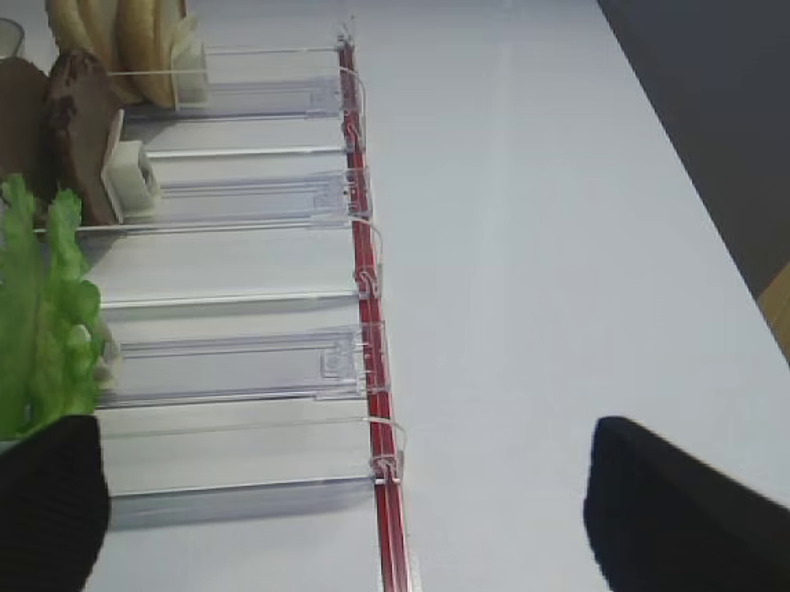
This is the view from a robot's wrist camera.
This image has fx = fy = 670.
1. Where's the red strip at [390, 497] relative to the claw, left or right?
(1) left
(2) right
2
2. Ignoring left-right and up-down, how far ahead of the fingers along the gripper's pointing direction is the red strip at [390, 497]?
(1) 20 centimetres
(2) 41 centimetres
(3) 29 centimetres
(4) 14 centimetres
4
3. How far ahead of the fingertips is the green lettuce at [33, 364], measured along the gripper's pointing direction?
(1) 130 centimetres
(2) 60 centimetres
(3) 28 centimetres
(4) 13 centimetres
4
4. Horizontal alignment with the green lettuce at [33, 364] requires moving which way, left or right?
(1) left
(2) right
1
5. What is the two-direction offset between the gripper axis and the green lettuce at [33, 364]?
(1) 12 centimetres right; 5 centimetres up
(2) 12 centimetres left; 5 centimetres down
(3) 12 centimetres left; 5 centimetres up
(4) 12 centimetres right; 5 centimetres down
2
